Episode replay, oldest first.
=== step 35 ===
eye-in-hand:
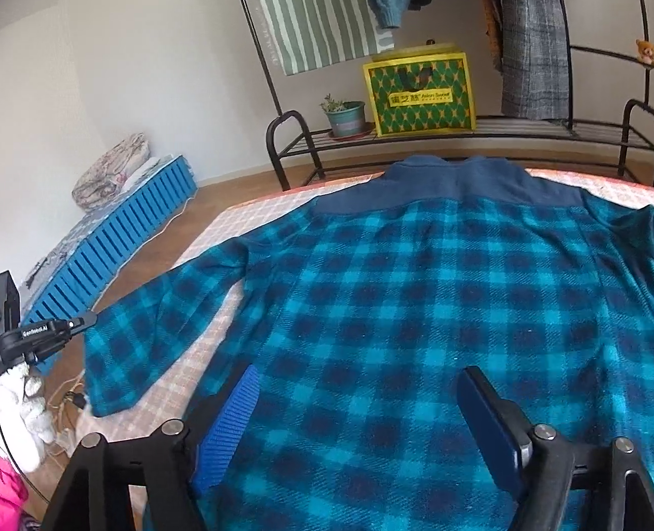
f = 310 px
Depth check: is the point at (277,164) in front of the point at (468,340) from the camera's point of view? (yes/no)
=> No
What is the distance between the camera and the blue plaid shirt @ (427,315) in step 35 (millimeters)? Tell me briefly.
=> Around 294 mm.
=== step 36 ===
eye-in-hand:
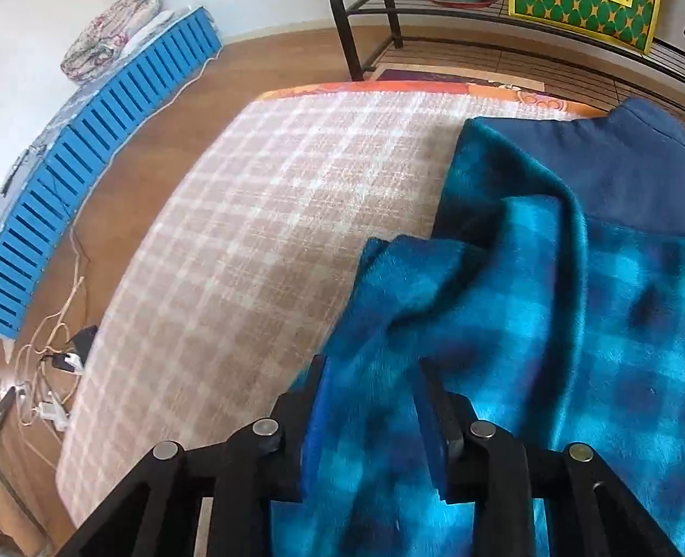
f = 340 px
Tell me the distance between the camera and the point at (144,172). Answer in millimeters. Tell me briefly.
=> About 990 mm.
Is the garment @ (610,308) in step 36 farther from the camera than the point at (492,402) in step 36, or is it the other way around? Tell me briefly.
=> It's the garment @ (610,308) in step 36.
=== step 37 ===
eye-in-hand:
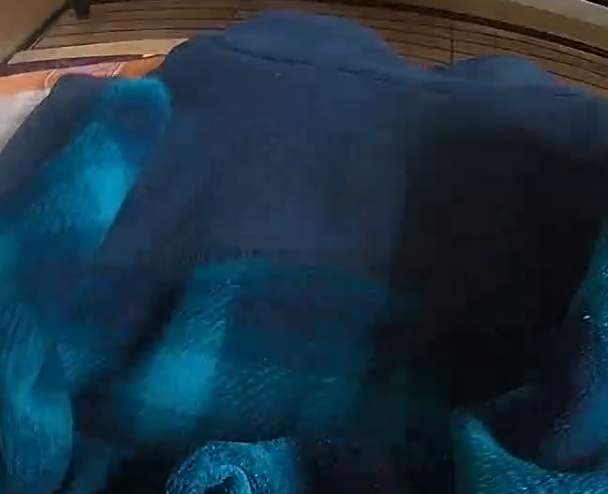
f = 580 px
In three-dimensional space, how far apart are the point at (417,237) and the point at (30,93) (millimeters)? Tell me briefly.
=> Close to 237 mm.
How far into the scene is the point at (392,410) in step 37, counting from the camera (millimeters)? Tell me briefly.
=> It's about 140 mm away.
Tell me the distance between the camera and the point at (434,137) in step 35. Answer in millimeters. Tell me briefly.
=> It's 917 mm away.
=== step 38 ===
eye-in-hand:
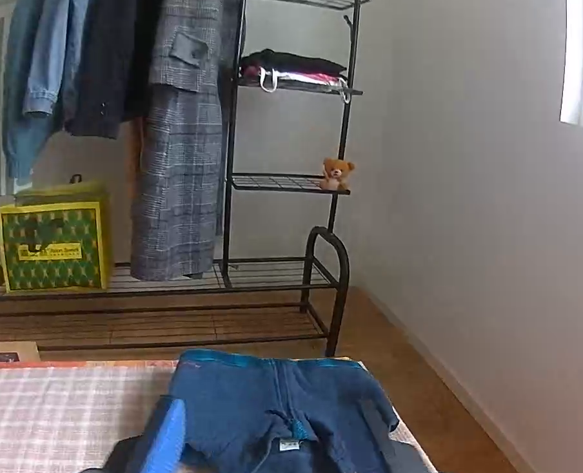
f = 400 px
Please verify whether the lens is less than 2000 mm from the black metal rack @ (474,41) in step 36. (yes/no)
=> Yes
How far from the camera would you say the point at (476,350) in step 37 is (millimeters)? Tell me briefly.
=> Looks like 152 mm.
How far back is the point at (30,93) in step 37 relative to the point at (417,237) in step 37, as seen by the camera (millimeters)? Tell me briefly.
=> Depth difference is 117 mm.
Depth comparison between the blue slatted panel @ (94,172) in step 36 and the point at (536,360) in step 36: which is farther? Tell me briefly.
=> That's the blue slatted panel @ (94,172) in step 36.
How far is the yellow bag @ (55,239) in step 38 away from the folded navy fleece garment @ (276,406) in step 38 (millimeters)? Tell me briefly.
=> Close to 819 mm.
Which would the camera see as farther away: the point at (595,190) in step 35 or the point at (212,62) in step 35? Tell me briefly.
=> That would be the point at (212,62) in step 35.
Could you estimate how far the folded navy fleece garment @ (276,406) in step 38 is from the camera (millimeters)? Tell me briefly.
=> I'd say 516 mm.
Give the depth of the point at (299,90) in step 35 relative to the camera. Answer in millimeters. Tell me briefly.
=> About 1333 mm.
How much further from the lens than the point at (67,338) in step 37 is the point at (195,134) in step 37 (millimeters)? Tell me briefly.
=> The point at (195,134) in step 37 is 64 mm farther back.
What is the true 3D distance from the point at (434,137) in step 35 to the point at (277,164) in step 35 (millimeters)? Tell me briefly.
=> Estimated: 581 mm.
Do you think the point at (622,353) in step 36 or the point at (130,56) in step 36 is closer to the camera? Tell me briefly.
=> The point at (622,353) in step 36 is closest.
